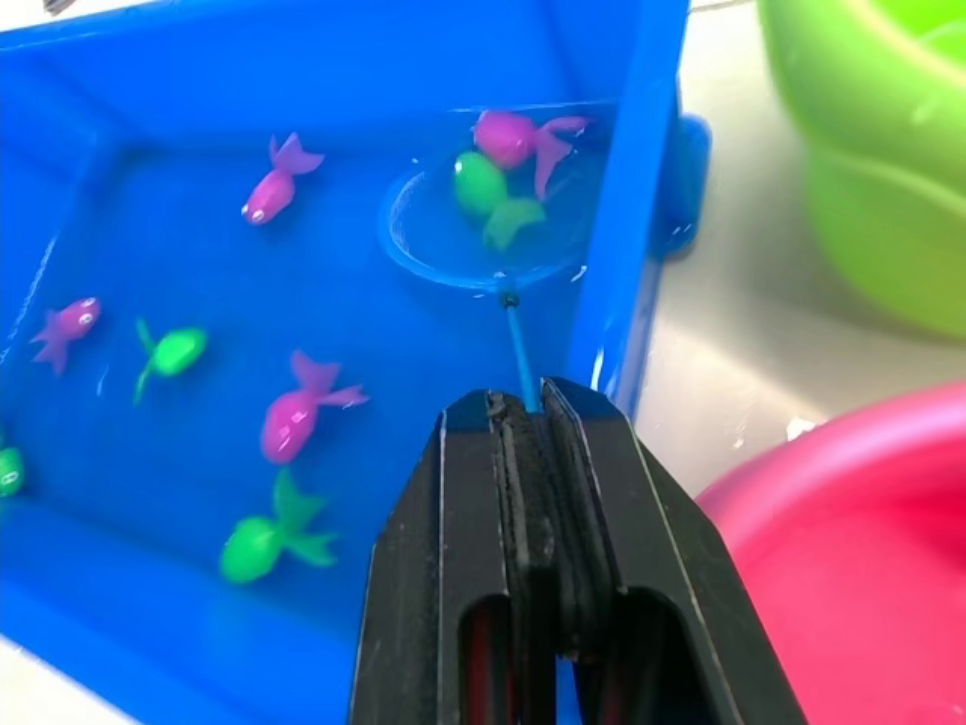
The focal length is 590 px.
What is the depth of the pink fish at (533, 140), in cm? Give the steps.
True size: about 3.1 cm
Edge pixels: (486, 112), (563, 158)
Size in the image = sqrt((563 - 486)^2 + (158 - 112)^2) = 90 px
Distance = focal length * true size / size in the image = 590 * 3.1 / 90 = 20.3 cm
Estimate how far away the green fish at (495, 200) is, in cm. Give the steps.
True size: about 3.2 cm
Edge pixels: (461, 156), (518, 231)
Size in the image = sqrt((518 - 461)^2 + (231 - 156)^2) = 94 px
Distance = focal length * true size / size in the image = 590 * 3.2 / 94 = 20.1 cm
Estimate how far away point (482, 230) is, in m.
0.195
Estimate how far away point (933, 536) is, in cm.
13.7
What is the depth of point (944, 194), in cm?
10.5
